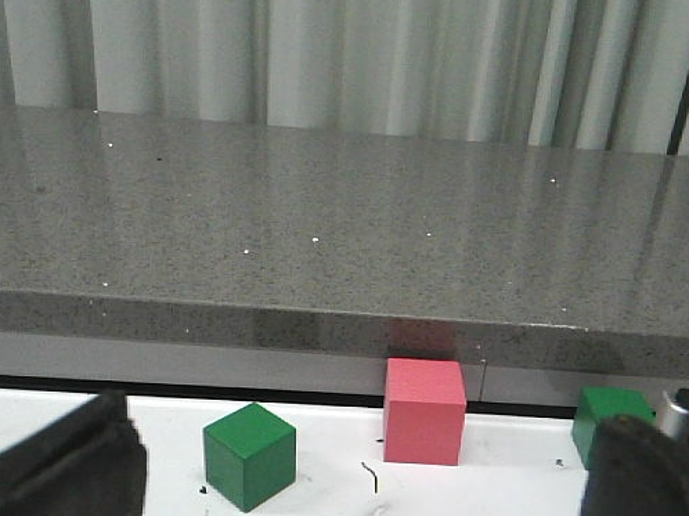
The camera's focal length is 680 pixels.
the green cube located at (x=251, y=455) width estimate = 7.7 cm
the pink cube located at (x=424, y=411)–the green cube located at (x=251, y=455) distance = 13.3 cm
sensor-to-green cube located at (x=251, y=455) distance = 46.2 cm
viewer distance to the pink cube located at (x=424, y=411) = 51.3 cm
